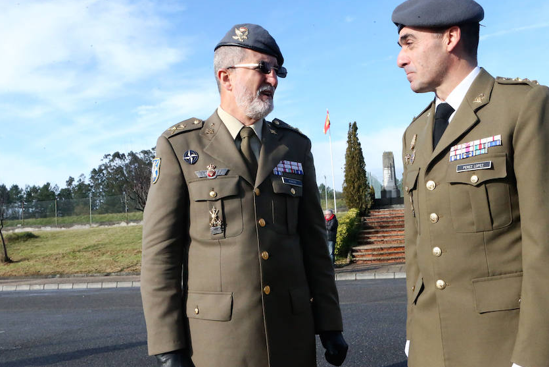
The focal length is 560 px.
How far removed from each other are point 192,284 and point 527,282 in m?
1.47

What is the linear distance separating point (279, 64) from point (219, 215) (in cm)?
88

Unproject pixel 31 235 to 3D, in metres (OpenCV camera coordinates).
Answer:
(-13.39, 2.86, 30.79)

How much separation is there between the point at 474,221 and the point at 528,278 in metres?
0.29

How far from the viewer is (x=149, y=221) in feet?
8.74

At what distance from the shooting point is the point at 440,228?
2.25m

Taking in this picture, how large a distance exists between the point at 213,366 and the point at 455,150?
144 cm

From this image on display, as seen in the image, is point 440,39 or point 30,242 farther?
point 30,242

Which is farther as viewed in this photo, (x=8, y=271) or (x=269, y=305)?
(x=8, y=271)

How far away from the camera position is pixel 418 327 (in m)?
2.37

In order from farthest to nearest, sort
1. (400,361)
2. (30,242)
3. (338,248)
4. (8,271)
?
(30,242) → (8,271) → (338,248) → (400,361)

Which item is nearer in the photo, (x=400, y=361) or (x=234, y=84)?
(x=234, y=84)

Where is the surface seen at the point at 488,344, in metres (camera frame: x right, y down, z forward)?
(0.80, 0.60, 2.08)

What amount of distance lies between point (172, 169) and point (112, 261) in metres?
21.2

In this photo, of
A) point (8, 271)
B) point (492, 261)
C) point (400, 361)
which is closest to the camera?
point (492, 261)

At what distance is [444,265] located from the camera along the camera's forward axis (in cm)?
222

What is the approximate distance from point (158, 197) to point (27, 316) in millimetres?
8873

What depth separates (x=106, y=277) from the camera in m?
19.4

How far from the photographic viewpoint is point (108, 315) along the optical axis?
9802 mm

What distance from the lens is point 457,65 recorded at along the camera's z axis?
232 centimetres

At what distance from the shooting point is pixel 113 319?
9.24m

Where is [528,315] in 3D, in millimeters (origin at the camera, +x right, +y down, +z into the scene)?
(881, 455, 1924)

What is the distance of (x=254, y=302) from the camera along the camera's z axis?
2.60m
